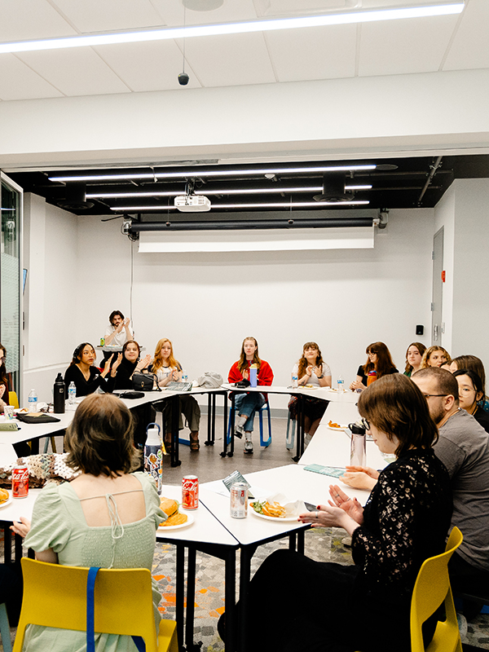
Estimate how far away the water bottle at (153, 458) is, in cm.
270.9
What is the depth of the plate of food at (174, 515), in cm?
229.3
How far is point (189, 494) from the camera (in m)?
2.465
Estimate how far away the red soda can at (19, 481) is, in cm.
255.5
